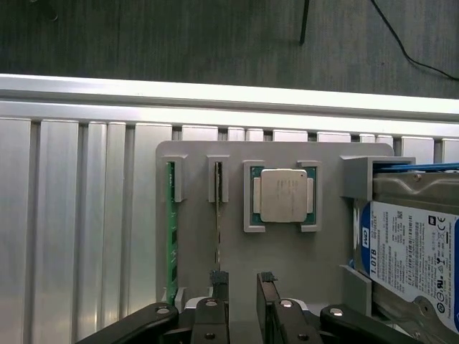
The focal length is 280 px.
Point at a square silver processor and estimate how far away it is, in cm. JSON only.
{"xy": [284, 185], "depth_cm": 22.8}
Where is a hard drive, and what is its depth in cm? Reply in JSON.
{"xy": [405, 229], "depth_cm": 17.6}
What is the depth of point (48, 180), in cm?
23.8
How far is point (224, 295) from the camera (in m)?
0.12
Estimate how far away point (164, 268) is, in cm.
23.8
